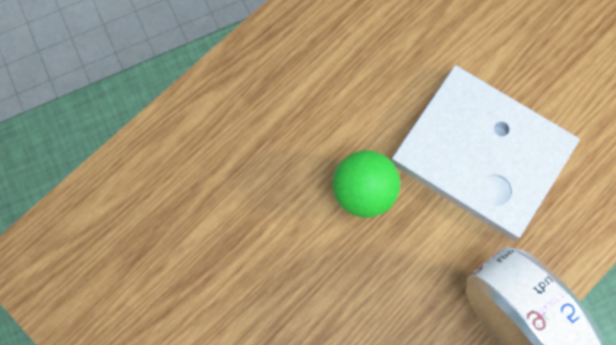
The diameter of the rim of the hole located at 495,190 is 0.021 meters.
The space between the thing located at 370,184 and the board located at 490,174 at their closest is 0.006 meters.
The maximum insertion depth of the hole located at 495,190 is 0.004 meters.
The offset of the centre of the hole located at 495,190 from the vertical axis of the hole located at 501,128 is 0.042 meters.
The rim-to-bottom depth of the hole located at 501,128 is 0.012 meters.
